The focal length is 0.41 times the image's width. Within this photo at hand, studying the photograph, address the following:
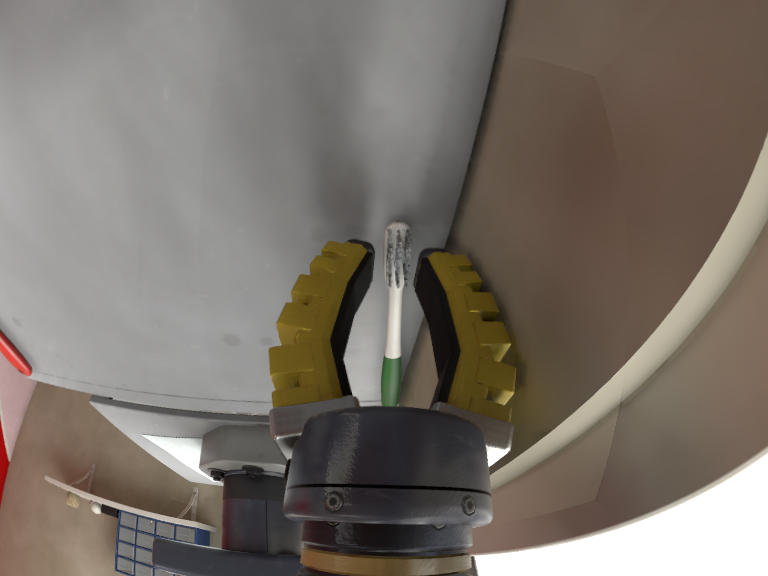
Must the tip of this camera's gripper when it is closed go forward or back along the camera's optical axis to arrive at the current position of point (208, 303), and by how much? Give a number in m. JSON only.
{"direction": "forward", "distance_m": 0.032}

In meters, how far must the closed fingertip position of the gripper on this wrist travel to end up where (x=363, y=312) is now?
0.057

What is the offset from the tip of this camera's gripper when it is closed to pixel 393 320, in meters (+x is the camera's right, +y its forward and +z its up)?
(0.001, 0.052, -0.018)

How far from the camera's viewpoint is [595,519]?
0.069m

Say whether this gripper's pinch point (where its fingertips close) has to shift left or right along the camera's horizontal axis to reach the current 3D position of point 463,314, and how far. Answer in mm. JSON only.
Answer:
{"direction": "right", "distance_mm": 22}

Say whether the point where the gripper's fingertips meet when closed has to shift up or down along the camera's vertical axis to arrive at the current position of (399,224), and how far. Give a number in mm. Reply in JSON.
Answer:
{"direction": "up", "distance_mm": 28}

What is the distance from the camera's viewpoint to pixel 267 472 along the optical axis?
0.295m

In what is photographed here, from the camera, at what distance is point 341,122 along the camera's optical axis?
0.344ft

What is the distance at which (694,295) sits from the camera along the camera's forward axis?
0.131ft

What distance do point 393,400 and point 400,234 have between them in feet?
0.485

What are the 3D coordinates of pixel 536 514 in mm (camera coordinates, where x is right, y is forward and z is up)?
(67, 100, -99)

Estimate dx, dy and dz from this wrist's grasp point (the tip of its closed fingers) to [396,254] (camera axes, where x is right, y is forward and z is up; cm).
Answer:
(0.1, 1.7, 1.5)

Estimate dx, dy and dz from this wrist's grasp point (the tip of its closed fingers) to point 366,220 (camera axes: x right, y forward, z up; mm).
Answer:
(-12, 13, 30)

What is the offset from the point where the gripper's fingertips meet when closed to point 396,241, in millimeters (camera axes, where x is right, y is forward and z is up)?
(2, 18, 21)

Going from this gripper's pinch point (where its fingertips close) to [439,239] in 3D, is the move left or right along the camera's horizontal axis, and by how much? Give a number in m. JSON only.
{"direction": "right", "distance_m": 0.023}

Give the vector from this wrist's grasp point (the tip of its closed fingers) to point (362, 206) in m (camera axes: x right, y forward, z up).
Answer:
(-0.013, 0.008, 0.035)

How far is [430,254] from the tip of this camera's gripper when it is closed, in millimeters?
20

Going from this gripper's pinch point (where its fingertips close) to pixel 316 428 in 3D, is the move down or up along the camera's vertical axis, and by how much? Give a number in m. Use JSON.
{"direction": "down", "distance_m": 0.030}
